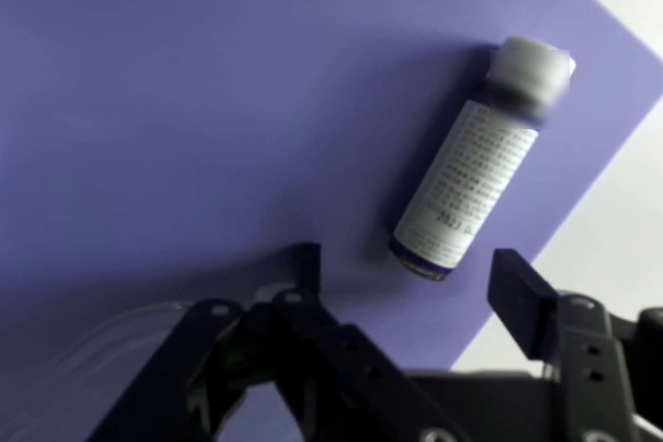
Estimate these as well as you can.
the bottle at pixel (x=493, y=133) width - 0.024 m
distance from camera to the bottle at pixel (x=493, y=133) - 0.144 m
